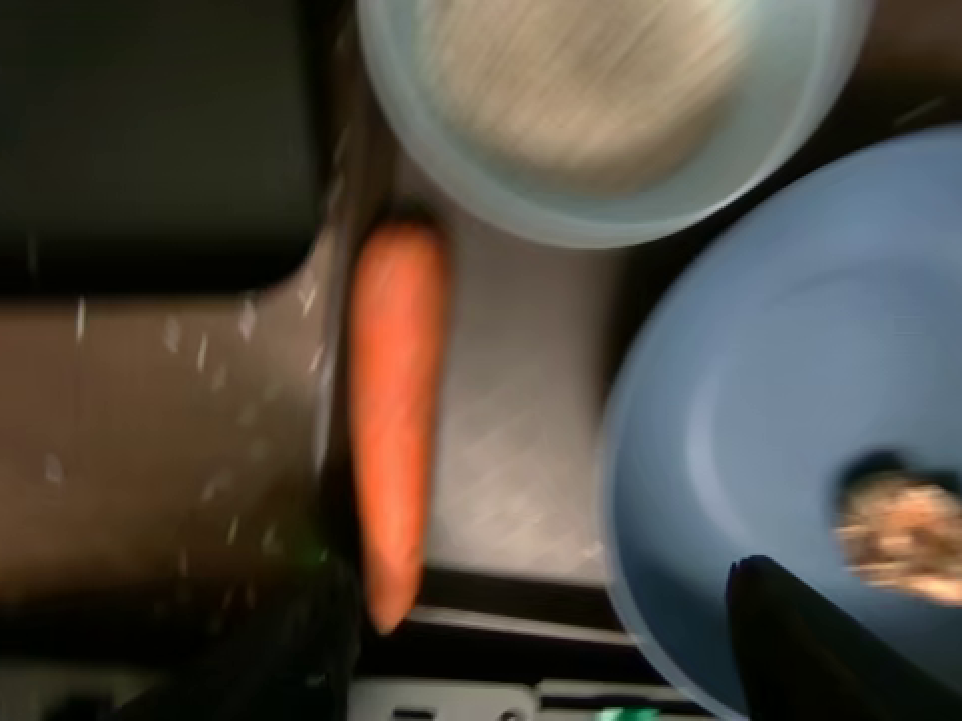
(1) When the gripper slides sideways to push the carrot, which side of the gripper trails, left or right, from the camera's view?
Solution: right
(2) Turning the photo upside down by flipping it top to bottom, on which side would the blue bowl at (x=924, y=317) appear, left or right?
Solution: right
